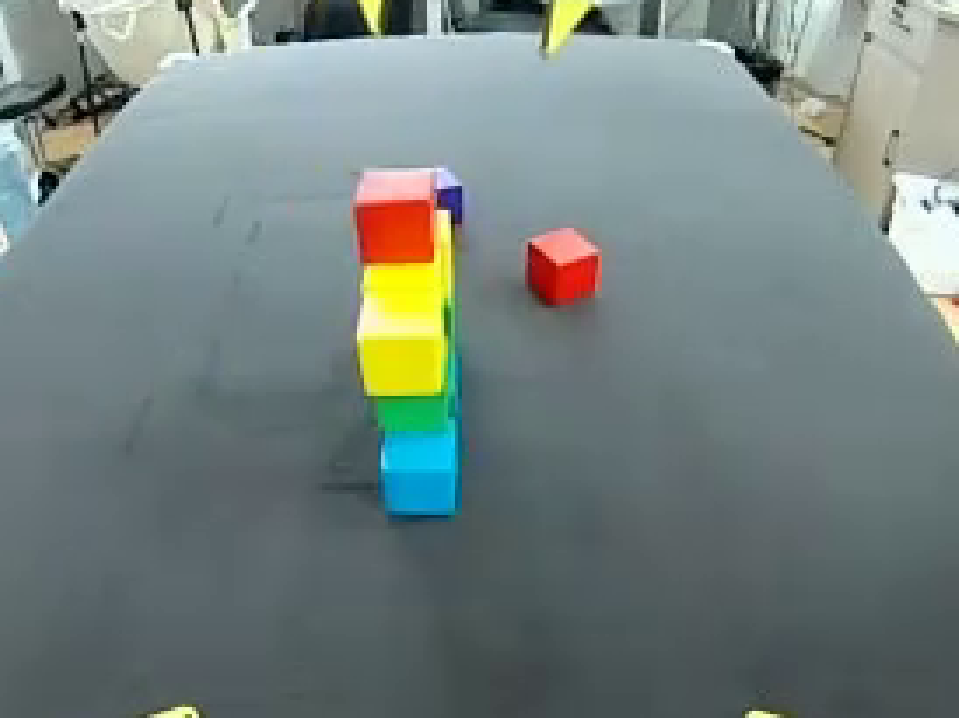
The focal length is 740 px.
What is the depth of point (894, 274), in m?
0.459
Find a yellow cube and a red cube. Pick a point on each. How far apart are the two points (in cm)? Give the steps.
Yellow cube: pixel (400, 330), depth ≈ 27.3 cm
Red cube: pixel (400, 208), depth ≈ 28.0 cm
Difference in the image plane ≈ 5.1 cm
Depth difference = 28.0 − 27.3 = 0.7 cm
Total distance = √(difference in the image plane² + depth difference²) = √(5.1² + 0.7²) = 5.1 cm
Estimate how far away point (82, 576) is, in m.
0.304
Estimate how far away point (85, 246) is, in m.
0.486
